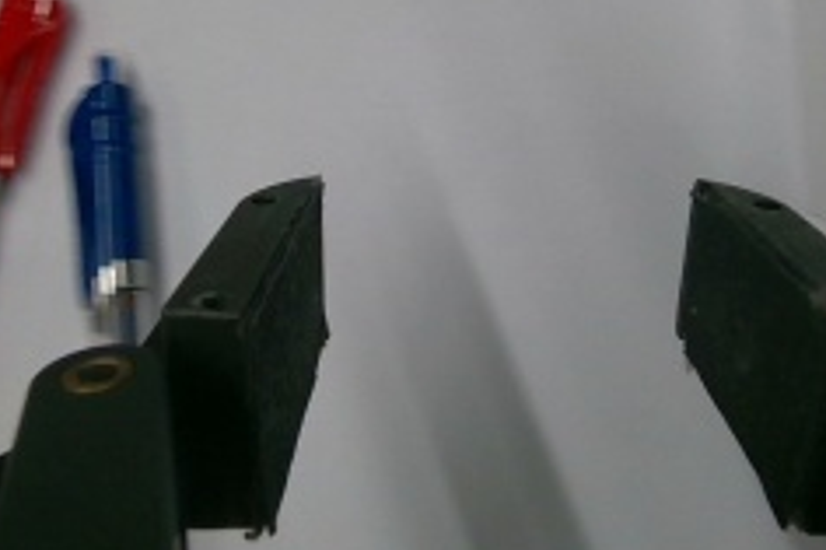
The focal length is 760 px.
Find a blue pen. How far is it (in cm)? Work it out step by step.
Position in the image: (103, 134)
Edge pixels: (78, 202), (138, 198)
Size in pixels = √((138 - 78)² + (202 - 198)²) = 60 px
Real size ≈ 1.2 cm
Depth = focal length × real size / size in pixels = 760 × 1.2 / 60 = 15.2 cm
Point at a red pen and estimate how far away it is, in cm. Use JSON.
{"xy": [5, 89], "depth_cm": 17.4}
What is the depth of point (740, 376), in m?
0.09
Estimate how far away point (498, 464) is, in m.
0.14
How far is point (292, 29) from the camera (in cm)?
18.3
